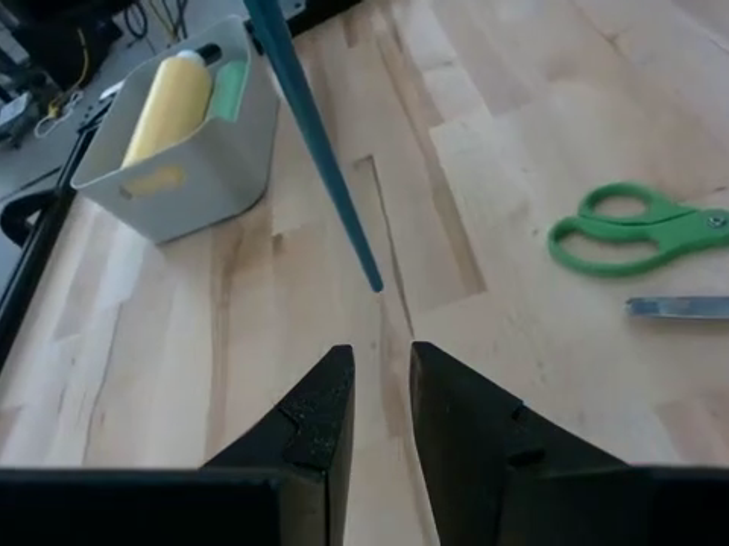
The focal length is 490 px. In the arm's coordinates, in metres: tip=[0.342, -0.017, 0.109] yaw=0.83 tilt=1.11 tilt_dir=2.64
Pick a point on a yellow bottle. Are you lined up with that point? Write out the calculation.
Yellow bottle: at (169, 105)
Going straight down, the gripper lands at: (497, 511)
Gap right in the picture: about -0.183 m
Gap up in the picture: about 0.313 m
Picture right, in the arm's axes = (cos(yaw), sin(yaw)) = (cos(0.83), sin(0.83)) = (0.675, 0.738)
Picture up, in the arm's axes = (-sin(yaw), cos(yaw)) = (-0.738, 0.675)
Move = gap right * picture right + gap up * picture up = -0.183 * (0.675, 0.738) + 0.313 * (-0.738, 0.675) = (-0.355, 0.076) m
Goal = tip + move = (0.342, -0.017) + (-0.355, 0.076) = (-0.013, 0.059) m
Distance to move = sqrt((-0.355)^2 + 0.076^2) = 0.363 m
Lined up (within 0.02 m)? 0.363 >= 0.02, so no
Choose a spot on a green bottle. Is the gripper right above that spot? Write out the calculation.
Green bottle: at (230, 88)
Going straight down, the gripper lands at: (497, 511)
Gap right in the picture: about -0.148 m
Gap up in the picture: about 0.355 m
Picture right, in the arm's axes = (cos(yaw), sin(yaw)) = (cos(0.83), sin(0.83)) = (0.675, 0.738)
Picture up, in the arm's axes = (-sin(yaw), cos(yaw)) = (-0.738, 0.675)
Move = gap right * picture right + gap up * picture up = -0.148 * (0.675, 0.738) + 0.355 * (-0.738, 0.675) = (-0.362, 0.130) m
Goal = tip + move = (0.342, -0.017) + (-0.362, 0.130) = (-0.020, 0.113) m
Distance to move = sqrt((-0.362)^2 + 0.130^2) = 0.385 m
Lined up (within 0.02 m)? 0.385 >= 0.02, so no
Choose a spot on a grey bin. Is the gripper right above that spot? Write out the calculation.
Grey bin: at (187, 173)
Going straight down, the gripper lands at: (497, 511)
Gap right in the picture: about -0.163 m
Gap up in the picture: about 0.236 m
Picture right, in the arm's axes = (cos(yaw), sin(yaw)) = (cos(0.83), sin(0.83)) = (0.675, 0.738)
Picture up, in the arm's axes = (-sin(yaw), cos(yaw)) = (-0.738, 0.675)
Move = gap right * picture right + gap up * picture up = -0.163 * (0.675, 0.738) + 0.236 * (-0.738, 0.675) = (-0.284, 0.039) m
Goal = tip + move = (0.342, -0.017) + (-0.284, 0.039) = (0.058, 0.022) m
Distance to move = sqrt((-0.284)^2 + 0.039^2) = 0.287 m
Lined up (within 0.02 m)? 0.287 >= 0.02, so no
